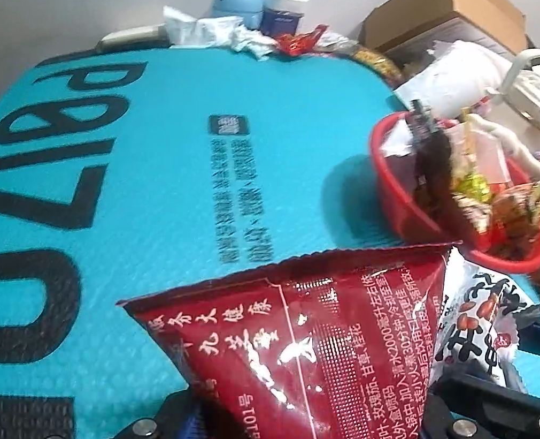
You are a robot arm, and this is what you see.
The white packet @ (477, 329) lies at a distance from the teal table mat @ (143, 184) of about 0.236m.
The white kettle @ (538, 88) lies at a distance from pixel (66, 347) of about 0.463m.
Pixel (126, 417) lies at a distance from the dark red snack bag @ (303, 345) of about 0.118m.
Pixel (273, 276) lies at a distance from pixel (257, 337) of about 0.017m.
Pixel (168, 10) lies at a distance from pixel (31, 326) of about 0.483m.
